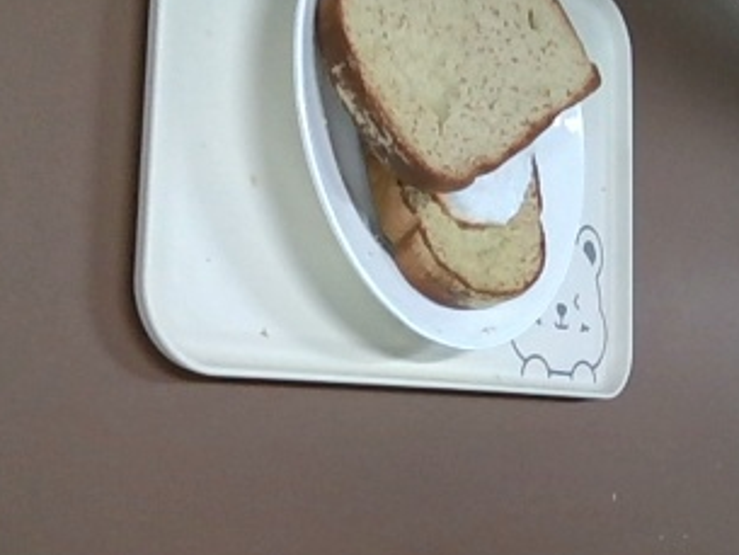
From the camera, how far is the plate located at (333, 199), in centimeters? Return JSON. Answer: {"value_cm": 40}
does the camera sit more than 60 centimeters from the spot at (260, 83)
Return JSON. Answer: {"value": false}
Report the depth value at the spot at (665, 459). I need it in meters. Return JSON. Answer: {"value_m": 0.67}
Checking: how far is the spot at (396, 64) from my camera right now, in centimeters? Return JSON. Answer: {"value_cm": 39}
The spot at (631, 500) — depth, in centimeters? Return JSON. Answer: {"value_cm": 63}
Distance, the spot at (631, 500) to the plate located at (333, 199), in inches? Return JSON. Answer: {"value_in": 14}
